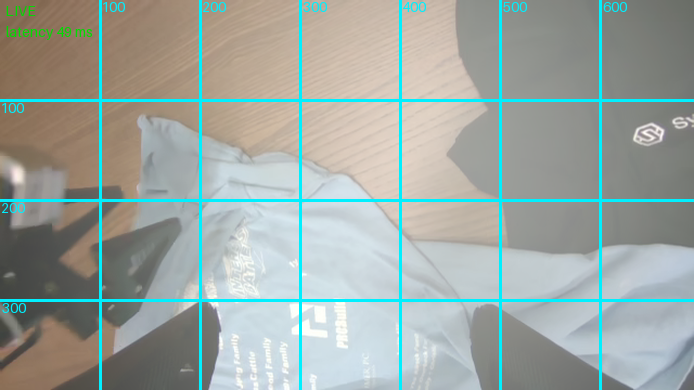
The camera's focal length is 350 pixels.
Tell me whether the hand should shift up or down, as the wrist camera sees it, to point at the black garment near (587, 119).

Up

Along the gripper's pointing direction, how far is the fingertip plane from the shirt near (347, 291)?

22.0 centimeters

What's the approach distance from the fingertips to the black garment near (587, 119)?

18.6 centimeters

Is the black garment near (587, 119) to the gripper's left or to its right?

Right

